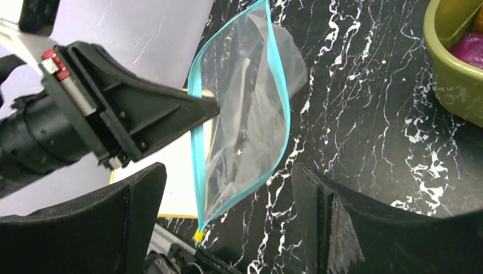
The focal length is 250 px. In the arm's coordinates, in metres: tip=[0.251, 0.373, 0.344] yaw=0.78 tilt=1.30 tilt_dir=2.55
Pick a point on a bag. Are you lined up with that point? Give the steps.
Bag: at (249, 68)
Spot straight below the gripper: (345, 207)
Offset right in the picture ≈ -0.006 m
Offset up in the picture ≈ 0.098 m
Picture right, in the arm's axes = (cos(yaw), sin(yaw)) = (cos(0.78), sin(0.78)) = (0.711, 0.703)
Picture up, in the arm's axes = (-sin(yaw), cos(yaw)) = (-0.703, 0.711)
Move = offset right × picture right + offset up × picture up = -0.006 × (0.711, 0.703) + 0.098 × (-0.703, 0.711) = (-0.073, 0.065) m
Goal = tip + move = (0.251, 0.373) + (-0.073, 0.065) = (0.178, 0.438) m
Length of the move = √((-0.073)² + 0.065²) = 0.098 m
Lined up (within 0.02 m)? 0.098 ≥ 0.02, so no
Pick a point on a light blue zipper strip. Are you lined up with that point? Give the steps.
Light blue zipper strip: at (275, 65)
Spot straight below the gripper: (345, 207)
Offset right in the picture ≈ 0.019 m (measured parallel to the ground, though from here the point appears left of the landing spot)
Offset up in the picture ≈ 0.091 m
Picture right, in the arm's axes = (cos(yaw), sin(yaw)) = (cos(0.78), sin(0.78)) = (0.711, 0.703)
Picture up, in the arm's axes = (-sin(yaw), cos(yaw)) = (-0.703, 0.711)
Move = offset right × picture right + offset up × picture up = 0.019 × (0.711, 0.703) + 0.091 × (-0.703, 0.711) = (-0.050, 0.078) m
Goal = tip + move = (0.251, 0.373) + (-0.050, 0.078) = (0.201, 0.451) m
Length of the move = √((-0.050)² + 0.078²) = 0.093 m
Lined up (within 0.02 m)? 0.093 ≥ 0.02, so no
